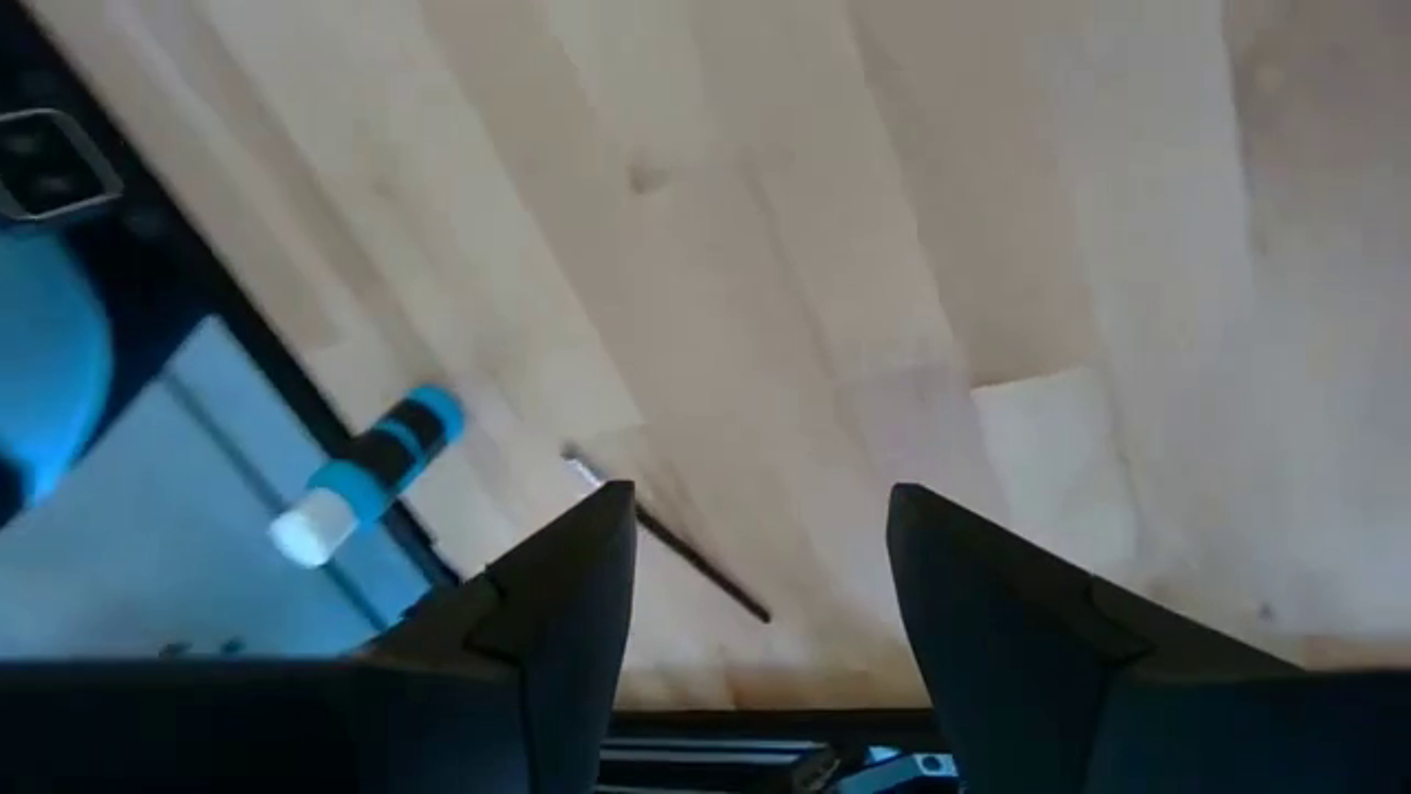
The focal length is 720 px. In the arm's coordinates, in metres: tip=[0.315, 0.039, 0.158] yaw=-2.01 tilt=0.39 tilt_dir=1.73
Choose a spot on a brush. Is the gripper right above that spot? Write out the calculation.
Brush: at (671, 541)
Where the gripper would land: (893, 190)
Offset right in the image ~ -0.085 m
Offset up in the image ~ -0.193 m
Image right, in the arm's axes = (cos(yaw), sin(yaw)) = (cos(-2.01), sin(-2.01)) = (-0.425, -0.905)
Image up, in the arm's axes = (-sin(yaw), cos(yaw)) = (0.905, -0.425)
Move = offset right * image right + offset up * image up = -0.085 * (-0.425, -0.905) + (-0.193) * (0.905, -0.425) = (-0.139, 0.159) m
New position = tip + move = (0.315, 0.039) + (-0.139, 0.159) = (0.176, 0.198) m
Distance to move = sqrt((-0.139)**2 + 0.159**2) = 0.211 m
Lined up (within 0.02 m)? 0.211 >= 0.02, so no
